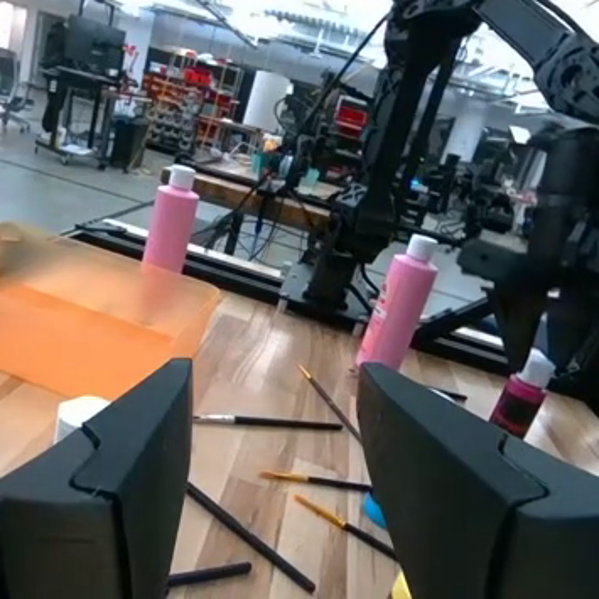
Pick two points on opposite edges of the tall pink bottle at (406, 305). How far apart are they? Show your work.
True size ≈ 4.9 cm
Edge pixels: (380, 296), (423, 312)
Size in pixels = √((423 − 380)² + (312 − 296)²) = 46 px
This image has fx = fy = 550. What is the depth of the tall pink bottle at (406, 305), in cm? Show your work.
Distance from the camera = focal length × true size / size in pixels = 550 × 4.9 / 46 = 58.6 cm
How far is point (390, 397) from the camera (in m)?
0.09
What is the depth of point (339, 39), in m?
3.94
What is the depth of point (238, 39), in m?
4.09
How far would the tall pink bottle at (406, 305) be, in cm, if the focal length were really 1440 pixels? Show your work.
Distance from the camera = focal length × true size / size in pixels = 1440 × 4.9 / 46 = 153.4 cm
